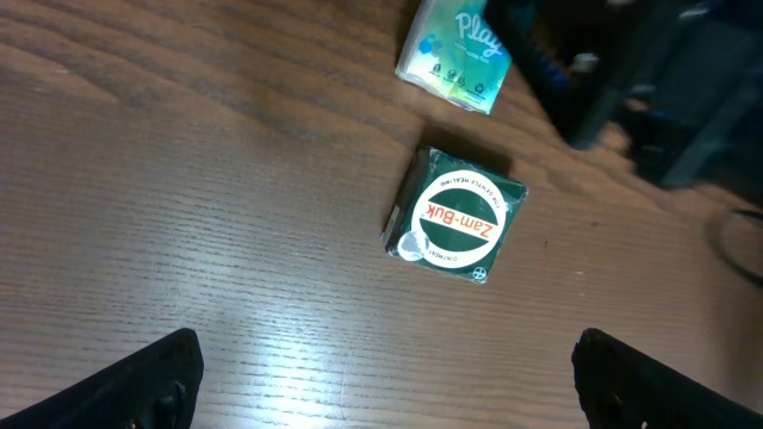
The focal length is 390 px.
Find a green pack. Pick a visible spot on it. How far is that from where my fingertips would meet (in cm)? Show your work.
Where the fingertips would meet: at (380, 352), depth ≈ 9.5 cm
Green pack: at (459, 201), depth ≈ 20.9 cm
Ahead = object depth − fingertip depth = 20.9 − 9.5 = 11.4 cm
Right of the fingertips ≈ 4.1 cm
Down from the fingertips ≈ -4.1 cm
Total distance = √(ahead² + right² + down²) = √(11.4² + 4.1² + (-4.1)²) = 12.8 cm
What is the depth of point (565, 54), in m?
0.13
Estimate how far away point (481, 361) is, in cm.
27.1
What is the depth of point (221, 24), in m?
0.19
